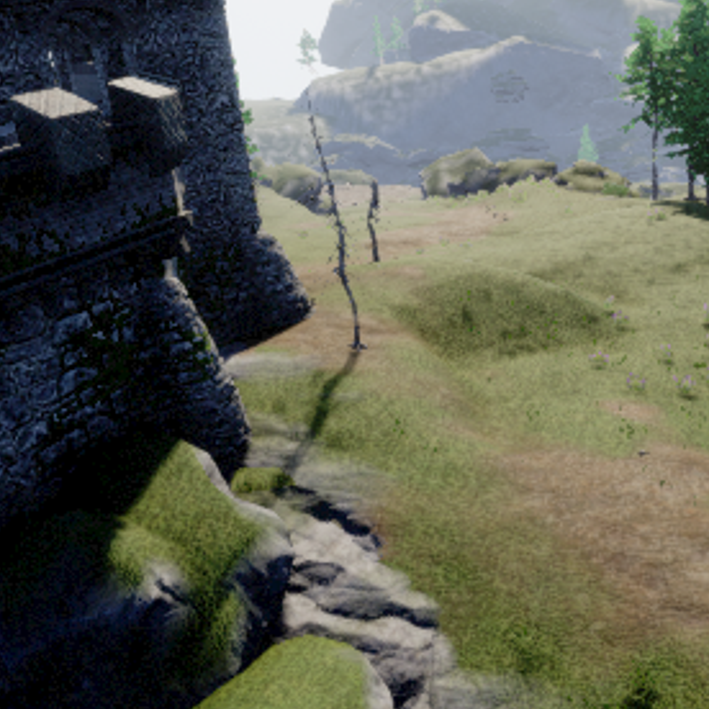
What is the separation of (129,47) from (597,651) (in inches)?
921

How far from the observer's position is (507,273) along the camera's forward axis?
113ft

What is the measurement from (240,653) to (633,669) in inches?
288

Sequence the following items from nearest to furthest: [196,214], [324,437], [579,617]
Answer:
[579,617], [324,437], [196,214]

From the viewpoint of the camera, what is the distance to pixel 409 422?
23.6m

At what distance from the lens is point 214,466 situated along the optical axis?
796 inches

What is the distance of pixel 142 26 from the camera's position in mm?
27088

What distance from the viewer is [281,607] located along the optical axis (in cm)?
1785

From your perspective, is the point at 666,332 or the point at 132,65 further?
the point at 666,332

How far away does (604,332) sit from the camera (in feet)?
104

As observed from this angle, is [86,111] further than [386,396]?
No

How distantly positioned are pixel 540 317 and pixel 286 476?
47.8 ft

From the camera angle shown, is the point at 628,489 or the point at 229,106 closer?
the point at 628,489

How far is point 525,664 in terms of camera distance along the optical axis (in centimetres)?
1633

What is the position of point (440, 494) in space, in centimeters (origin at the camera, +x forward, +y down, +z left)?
(2053, 334, -204)

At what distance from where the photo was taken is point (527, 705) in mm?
15590

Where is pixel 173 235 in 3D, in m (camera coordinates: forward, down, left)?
(20.95, -3.16, 4.75)

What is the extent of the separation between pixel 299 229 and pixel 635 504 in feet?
153

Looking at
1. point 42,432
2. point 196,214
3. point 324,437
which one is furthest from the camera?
point 196,214

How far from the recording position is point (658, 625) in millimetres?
16173

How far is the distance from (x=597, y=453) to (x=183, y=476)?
1071 centimetres

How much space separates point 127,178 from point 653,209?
35457 mm

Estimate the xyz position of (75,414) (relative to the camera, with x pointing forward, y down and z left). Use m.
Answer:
(19.78, 1.42, 6.84)
